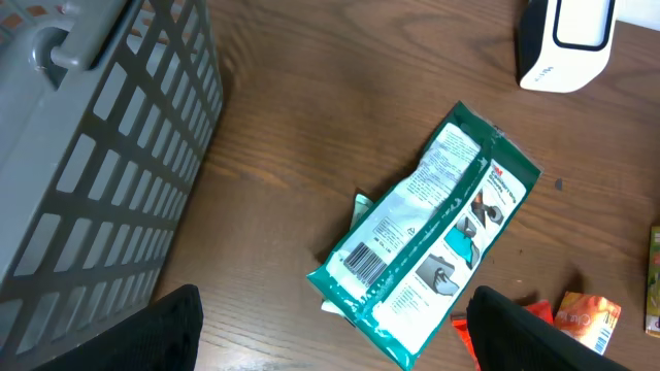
Query: The orange packet near x=588, y=314 lands on which side, left or right, if the image is flipped top-to-bottom?
Result: right
Query: Between the orange packet near x=588, y=314 and the barcode near x=365, y=264, which has the larger pixel column number, counting from the image's left edge: the barcode near x=365, y=264 or the orange packet near x=588, y=314?
Result: the orange packet
